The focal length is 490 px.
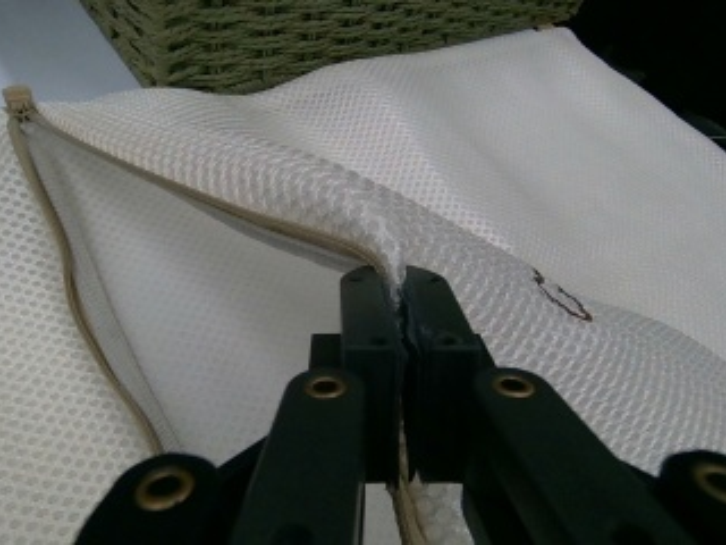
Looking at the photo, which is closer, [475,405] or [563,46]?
[475,405]

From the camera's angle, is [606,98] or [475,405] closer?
[475,405]

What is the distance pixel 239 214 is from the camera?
0.158 metres

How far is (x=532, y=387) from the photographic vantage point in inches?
2.77

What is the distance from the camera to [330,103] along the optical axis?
10.99 inches

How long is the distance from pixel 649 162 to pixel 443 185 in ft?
0.567

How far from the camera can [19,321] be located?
0.555 feet

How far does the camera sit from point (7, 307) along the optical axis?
170mm

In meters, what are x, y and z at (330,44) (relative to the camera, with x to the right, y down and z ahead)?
(-0.019, -0.133, 0.285)

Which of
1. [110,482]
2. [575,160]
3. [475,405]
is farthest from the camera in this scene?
[575,160]

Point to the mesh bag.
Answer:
[595, 171]

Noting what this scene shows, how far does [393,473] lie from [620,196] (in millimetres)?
296

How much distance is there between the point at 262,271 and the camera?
189 mm

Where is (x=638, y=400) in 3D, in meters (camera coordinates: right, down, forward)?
(0.098, 0.045, 0.177)

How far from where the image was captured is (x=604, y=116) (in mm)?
357

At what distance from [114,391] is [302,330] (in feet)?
0.224

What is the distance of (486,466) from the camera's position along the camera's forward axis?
0.069 m

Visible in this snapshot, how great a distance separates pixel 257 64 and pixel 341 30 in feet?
0.184
